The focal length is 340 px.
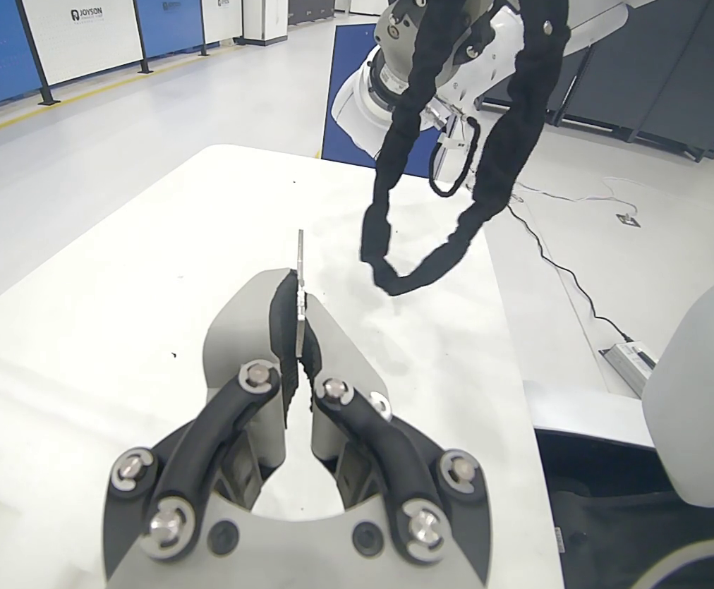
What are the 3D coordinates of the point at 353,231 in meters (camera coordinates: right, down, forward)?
(-0.006, -0.101, 0.550)

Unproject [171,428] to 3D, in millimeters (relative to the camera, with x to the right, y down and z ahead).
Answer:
(-157, 115, 264)

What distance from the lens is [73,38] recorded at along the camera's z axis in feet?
7.981

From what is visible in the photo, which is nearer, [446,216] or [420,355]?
[420,355]

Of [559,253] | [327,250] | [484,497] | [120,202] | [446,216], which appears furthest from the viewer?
[559,253]

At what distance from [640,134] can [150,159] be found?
4706 millimetres

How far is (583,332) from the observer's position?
1.445 m

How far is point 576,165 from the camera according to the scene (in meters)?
3.011

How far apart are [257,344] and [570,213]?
261.1cm

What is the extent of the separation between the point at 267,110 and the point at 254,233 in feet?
9.505

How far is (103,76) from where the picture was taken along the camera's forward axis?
9.945 ft

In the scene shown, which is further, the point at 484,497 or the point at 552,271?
the point at 552,271

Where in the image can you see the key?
(300,276)

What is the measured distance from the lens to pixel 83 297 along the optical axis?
0.346 metres

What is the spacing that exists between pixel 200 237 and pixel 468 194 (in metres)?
0.530

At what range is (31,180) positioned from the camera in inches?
60.80

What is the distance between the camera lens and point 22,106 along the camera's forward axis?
219.7 cm

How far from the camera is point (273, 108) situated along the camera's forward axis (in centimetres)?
292.8
